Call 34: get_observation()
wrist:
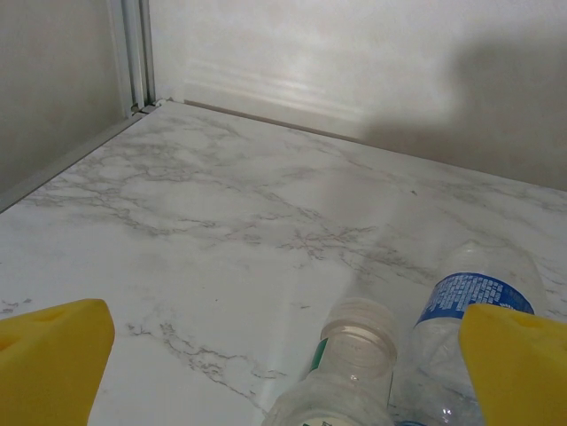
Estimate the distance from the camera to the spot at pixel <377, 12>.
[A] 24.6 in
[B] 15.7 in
B
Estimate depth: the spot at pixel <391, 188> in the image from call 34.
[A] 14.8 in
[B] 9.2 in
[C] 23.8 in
A
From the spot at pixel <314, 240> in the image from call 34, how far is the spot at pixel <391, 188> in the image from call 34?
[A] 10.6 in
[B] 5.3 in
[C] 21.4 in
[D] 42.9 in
B
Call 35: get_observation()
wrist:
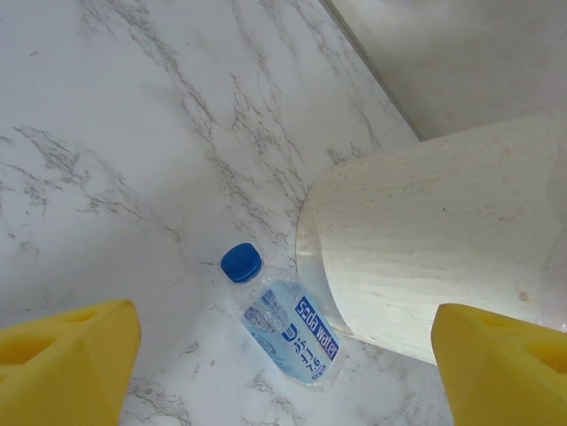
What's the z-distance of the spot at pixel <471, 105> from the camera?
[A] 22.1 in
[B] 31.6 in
A
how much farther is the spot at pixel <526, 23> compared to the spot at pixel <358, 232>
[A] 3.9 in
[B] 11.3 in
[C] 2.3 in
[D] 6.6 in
A
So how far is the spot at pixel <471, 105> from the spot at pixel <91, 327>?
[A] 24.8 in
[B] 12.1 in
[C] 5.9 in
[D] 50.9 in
A
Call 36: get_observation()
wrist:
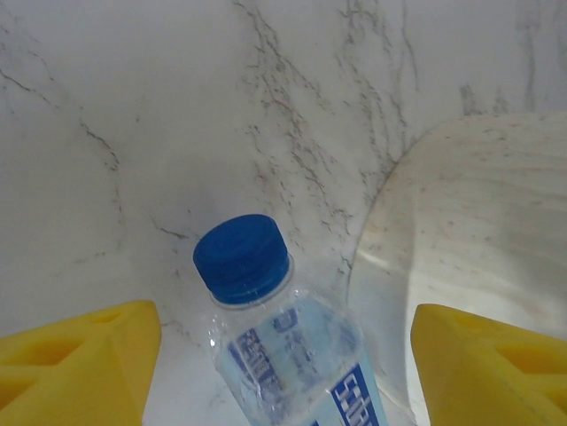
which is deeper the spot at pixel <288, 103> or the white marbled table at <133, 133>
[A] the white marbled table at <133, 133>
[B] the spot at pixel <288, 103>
B
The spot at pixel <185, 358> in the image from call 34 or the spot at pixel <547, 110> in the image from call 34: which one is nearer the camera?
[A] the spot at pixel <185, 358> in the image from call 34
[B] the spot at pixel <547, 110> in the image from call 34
A
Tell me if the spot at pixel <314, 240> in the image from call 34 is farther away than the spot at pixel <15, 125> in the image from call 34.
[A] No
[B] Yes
A
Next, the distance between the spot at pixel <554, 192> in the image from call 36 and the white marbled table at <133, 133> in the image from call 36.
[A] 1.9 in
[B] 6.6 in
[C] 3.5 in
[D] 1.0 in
B
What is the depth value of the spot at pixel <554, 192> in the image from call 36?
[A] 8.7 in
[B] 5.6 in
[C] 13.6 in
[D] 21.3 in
B
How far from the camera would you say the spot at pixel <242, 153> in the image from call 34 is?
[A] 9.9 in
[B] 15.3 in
B
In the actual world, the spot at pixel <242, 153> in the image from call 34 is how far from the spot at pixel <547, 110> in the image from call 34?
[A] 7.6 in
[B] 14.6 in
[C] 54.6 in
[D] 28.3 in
B
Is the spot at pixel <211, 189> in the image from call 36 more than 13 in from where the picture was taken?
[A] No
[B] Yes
A
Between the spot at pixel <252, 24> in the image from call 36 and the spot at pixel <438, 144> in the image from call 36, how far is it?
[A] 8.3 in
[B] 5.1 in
B
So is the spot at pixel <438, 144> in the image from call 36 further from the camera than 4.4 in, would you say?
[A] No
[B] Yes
B
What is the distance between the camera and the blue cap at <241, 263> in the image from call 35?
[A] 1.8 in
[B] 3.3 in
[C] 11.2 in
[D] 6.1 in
C
